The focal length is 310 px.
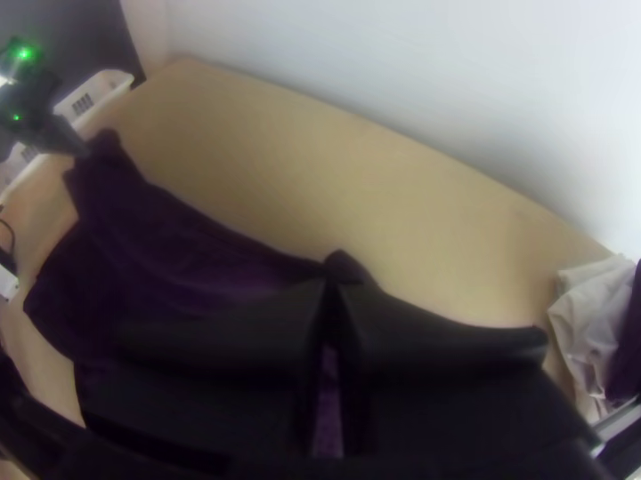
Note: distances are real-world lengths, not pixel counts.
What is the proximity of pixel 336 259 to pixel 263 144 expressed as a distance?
0.787 feet

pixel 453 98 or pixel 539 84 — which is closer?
pixel 539 84

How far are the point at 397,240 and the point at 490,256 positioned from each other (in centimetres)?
12.5

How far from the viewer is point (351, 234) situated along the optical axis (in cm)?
37.6

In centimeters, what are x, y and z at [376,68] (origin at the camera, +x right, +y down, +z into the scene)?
(10.6, -32.7, 51.5)

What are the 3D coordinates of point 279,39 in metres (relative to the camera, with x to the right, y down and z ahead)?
(-0.100, -0.459, 0.592)

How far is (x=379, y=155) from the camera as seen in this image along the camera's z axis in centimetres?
44.3

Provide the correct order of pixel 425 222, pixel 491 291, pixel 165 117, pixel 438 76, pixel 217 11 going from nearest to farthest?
1. pixel 491 291
2. pixel 425 222
3. pixel 438 76
4. pixel 165 117
5. pixel 217 11

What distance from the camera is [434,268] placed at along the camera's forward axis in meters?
0.345

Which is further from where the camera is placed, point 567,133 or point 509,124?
point 509,124

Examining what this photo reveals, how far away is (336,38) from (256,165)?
32.1cm

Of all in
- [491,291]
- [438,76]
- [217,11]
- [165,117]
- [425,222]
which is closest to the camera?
[491,291]

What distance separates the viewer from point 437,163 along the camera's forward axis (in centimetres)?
43.0

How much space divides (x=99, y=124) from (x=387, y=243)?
70.4cm

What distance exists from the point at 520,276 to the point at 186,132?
58.6cm

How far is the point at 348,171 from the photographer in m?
0.430

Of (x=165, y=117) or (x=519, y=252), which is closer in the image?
(x=519, y=252)

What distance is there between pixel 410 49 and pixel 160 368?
0.562 meters

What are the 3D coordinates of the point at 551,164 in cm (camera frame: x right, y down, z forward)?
(41.3, -12.2, 42.1)

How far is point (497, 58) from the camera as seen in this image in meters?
0.355

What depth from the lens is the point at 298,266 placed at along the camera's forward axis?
330 mm

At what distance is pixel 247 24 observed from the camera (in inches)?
24.03

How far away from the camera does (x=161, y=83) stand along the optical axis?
62.2 cm
